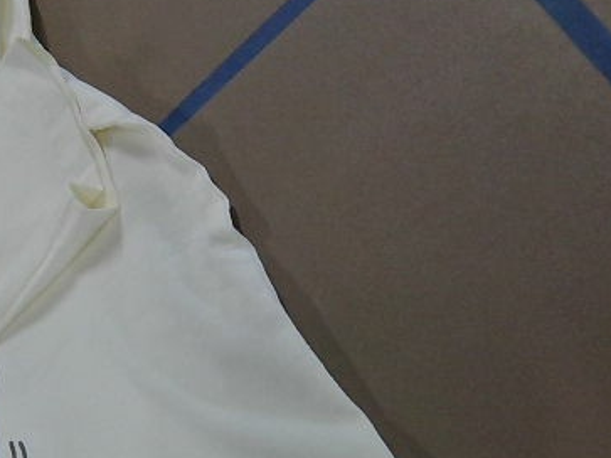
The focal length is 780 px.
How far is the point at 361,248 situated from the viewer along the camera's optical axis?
0.288 m

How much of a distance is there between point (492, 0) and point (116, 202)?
178 millimetres

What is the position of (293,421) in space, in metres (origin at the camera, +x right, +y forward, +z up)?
(-0.004, 0.277, -0.070)

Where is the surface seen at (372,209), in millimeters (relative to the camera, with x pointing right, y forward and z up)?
(25, 289, 7)

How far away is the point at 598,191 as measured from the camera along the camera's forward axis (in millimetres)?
251

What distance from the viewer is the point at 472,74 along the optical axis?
11.16 inches

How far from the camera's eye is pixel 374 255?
0.932ft

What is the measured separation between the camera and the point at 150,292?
329 mm

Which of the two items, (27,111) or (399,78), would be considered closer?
(399,78)

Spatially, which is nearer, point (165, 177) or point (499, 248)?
point (499, 248)

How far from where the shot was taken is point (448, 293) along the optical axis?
26.7cm

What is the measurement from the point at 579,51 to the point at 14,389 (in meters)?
0.279

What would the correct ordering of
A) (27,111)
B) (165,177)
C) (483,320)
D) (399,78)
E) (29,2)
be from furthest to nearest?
(29,2)
(27,111)
(165,177)
(399,78)
(483,320)

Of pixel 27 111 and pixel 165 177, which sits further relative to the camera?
pixel 27 111

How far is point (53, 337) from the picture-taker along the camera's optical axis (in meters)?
0.353

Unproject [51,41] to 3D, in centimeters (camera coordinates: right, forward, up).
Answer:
(-13.5, 41.4, 9.9)

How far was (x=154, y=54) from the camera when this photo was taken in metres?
0.370

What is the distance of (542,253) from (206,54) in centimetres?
17.6

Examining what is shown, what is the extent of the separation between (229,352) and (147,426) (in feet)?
0.164

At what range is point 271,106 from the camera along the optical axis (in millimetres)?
325

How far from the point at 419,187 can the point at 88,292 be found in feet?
0.526

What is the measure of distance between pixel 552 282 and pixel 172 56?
203mm

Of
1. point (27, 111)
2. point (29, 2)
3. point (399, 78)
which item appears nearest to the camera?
point (399, 78)
